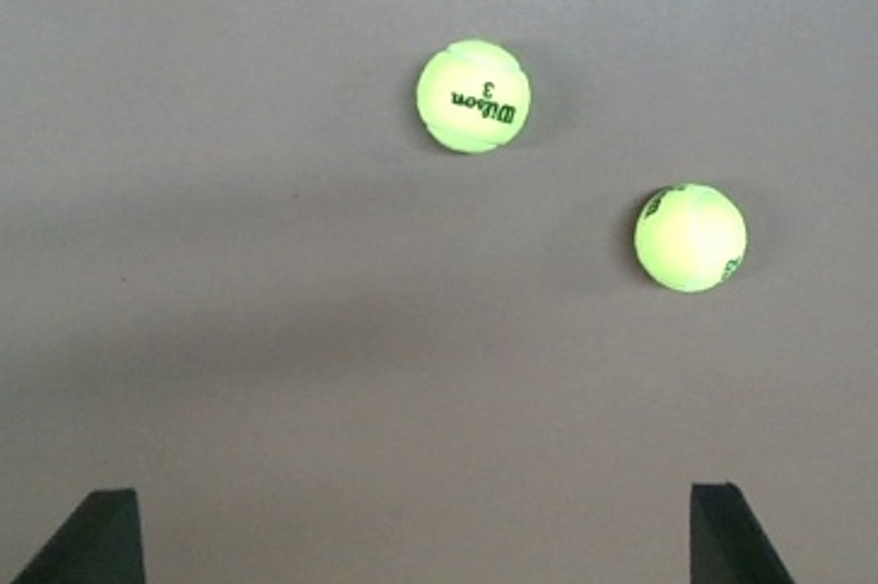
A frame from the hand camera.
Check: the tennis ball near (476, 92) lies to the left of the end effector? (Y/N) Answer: N.
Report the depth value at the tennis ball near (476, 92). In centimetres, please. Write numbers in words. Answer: Fifty-five centimetres.
